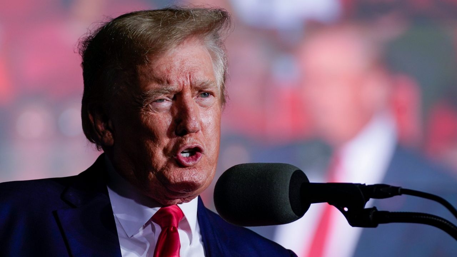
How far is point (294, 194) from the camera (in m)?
4.56
